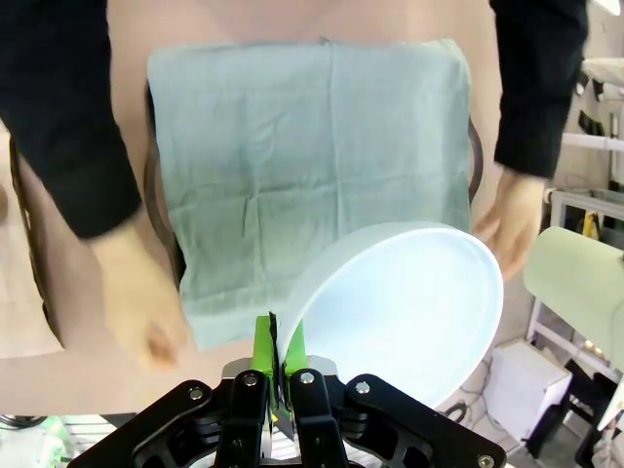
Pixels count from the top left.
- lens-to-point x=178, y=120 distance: 353 mm.
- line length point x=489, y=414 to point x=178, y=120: 2463 mm.
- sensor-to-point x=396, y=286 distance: 166 mm.
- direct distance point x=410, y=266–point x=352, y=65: 310 mm.
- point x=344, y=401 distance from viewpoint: 101 mm.
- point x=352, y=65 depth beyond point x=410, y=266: 220 mm.
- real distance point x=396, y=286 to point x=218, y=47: 328 mm.
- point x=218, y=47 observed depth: 345 mm.
